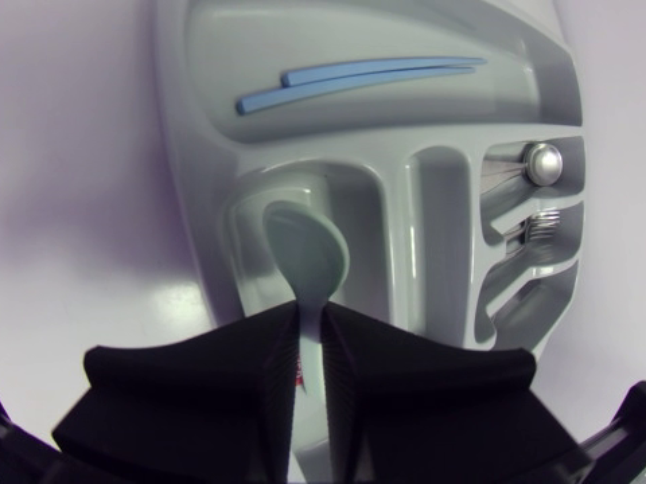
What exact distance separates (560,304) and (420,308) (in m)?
0.233

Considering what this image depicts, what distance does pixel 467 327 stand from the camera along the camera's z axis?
0.154 m

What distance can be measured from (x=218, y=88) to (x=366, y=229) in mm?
83

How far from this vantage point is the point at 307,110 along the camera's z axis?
0.409ft

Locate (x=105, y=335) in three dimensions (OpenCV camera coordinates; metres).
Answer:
(-0.094, 0.042, 0.105)

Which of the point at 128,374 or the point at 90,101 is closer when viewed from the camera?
the point at 128,374

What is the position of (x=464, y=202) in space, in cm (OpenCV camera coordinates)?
(6.8, -1.8, 13.4)

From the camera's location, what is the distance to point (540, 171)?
23.3 centimetres

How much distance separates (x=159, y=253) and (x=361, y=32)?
0.144m

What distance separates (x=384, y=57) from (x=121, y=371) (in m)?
0.171

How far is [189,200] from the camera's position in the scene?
85mm

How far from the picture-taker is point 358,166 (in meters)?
0.103

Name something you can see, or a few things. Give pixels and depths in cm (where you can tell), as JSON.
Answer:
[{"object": "grey spoon", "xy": [306, 256]}, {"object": "organizer", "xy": [199, 160], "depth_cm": 8.3}]

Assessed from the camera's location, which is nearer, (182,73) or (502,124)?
(182,73)

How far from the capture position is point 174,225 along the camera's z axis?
0.369 ft

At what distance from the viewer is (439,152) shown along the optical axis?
0.124m

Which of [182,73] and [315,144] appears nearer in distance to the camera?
[182,73]

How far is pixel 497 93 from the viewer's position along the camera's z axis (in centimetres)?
20.2
